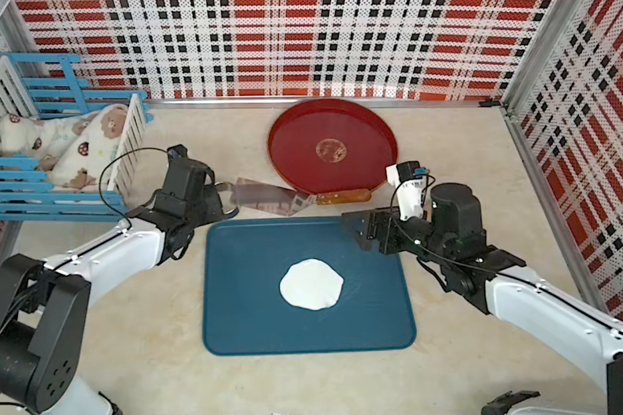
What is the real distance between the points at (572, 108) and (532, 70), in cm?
15.4
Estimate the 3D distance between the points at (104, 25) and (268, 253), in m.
0.636
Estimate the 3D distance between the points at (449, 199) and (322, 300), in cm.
34.9
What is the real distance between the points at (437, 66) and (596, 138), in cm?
38.1
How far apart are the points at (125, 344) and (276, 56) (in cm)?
72.6
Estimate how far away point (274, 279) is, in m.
0.923
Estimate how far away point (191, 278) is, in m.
0.934
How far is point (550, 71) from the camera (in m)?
1.126
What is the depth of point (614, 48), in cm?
92.6
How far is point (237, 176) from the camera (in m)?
1.103
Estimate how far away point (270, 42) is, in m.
1.166
